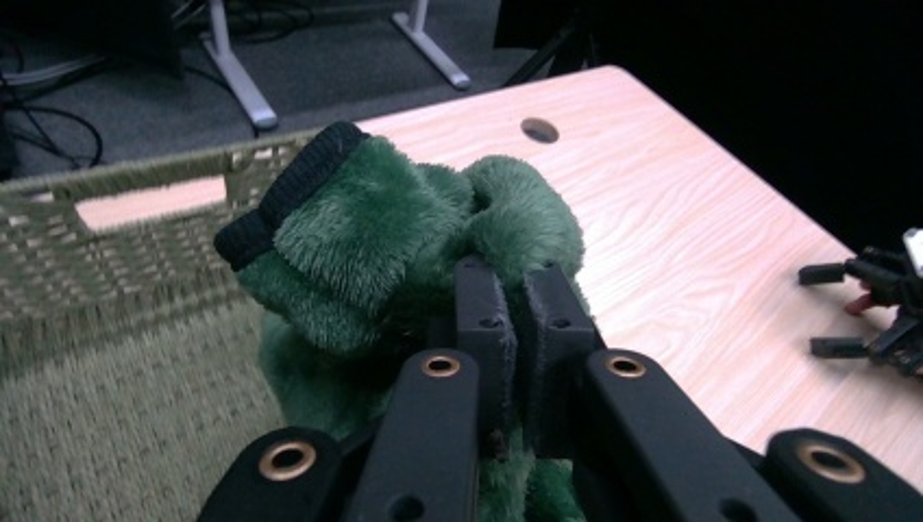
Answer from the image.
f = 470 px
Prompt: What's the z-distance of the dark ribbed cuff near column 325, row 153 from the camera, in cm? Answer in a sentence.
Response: The distance from the camera to the dark ribbed cuff near column 325, row 153 is 12.3 centimeters.

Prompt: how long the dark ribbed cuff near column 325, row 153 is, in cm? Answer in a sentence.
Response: Taking its longest dimension, the dark ribbed cuff near column 325, row 153 measures about 3.4 centimeters.

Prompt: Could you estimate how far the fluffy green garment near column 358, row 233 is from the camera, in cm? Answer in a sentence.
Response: The range from the camera to the fluffy green garment near column 358, row 233 is 11.7 centimeters.

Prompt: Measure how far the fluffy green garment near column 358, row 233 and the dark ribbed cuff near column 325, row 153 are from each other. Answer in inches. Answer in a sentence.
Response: distance from the fluffy green garment near column 358, row 233 to the dark ribbed cuff near column 325, row 153 is roughly 1.0 inches

